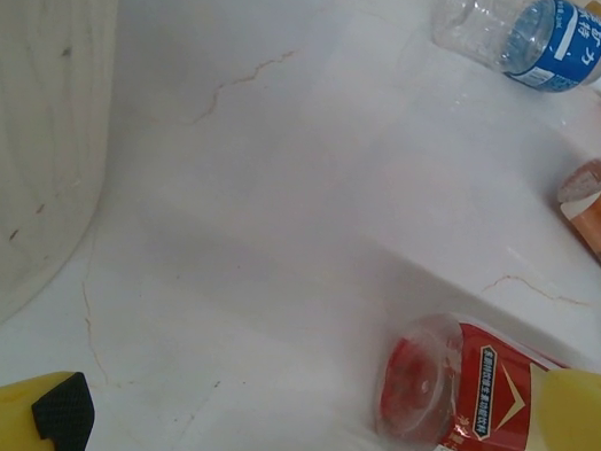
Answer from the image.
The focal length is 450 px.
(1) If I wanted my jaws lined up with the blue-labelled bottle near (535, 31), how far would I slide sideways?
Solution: For the blue-labelled bottle near (535, 31): 17 centimetres to the right.
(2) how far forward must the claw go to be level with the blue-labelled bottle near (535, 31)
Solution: About 30 centimetres, forward only.
